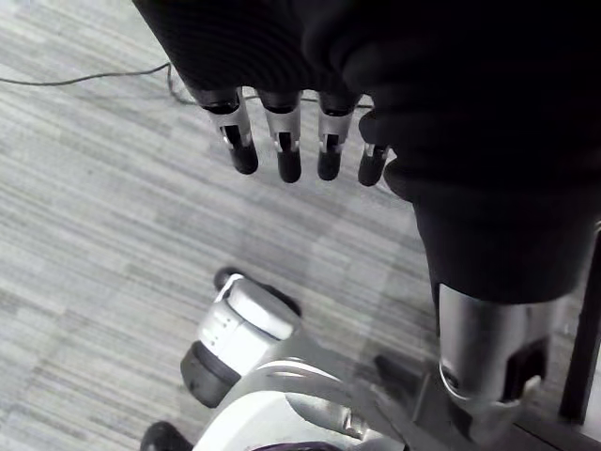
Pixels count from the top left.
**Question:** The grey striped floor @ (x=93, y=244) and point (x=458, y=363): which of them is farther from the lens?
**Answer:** The grey striped floor @ (x=93, y=244)

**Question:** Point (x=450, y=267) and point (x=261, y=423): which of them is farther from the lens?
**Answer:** Point (x=261, y=423)

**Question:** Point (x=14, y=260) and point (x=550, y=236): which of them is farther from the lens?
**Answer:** Point (x=14, y=260)

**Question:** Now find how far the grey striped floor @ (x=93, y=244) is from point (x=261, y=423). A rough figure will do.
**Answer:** Around 23 inches

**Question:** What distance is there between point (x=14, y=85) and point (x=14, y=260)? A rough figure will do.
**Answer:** Around 15 inches

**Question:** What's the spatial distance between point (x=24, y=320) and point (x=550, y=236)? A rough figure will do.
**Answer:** Around 30 inches

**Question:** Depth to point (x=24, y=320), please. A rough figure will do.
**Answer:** Around 21 inches

